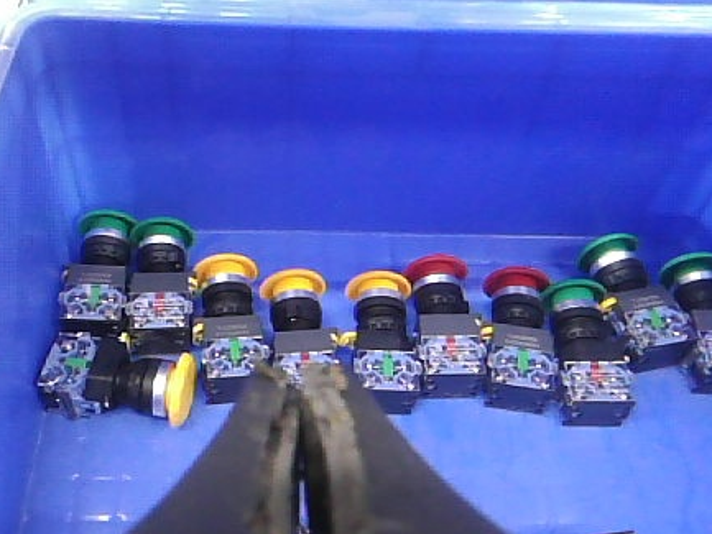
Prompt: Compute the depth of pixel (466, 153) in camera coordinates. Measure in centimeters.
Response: 47.5 centimeters.

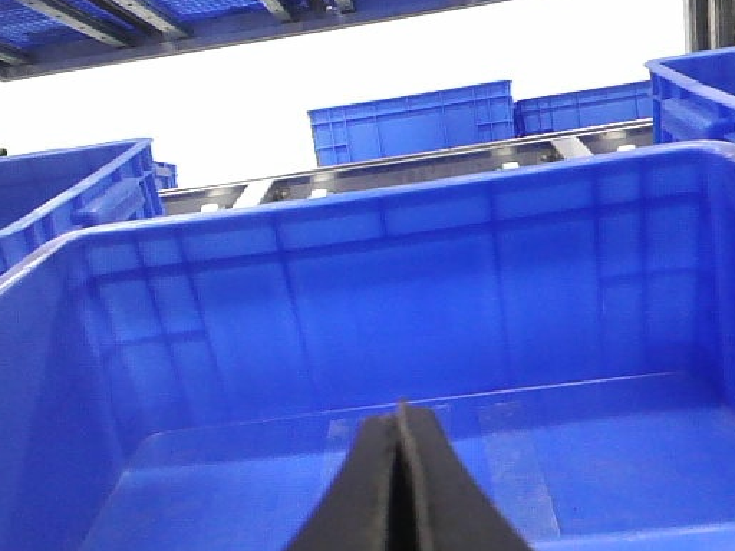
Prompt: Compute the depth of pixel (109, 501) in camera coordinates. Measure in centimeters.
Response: 45.6 centimeters.

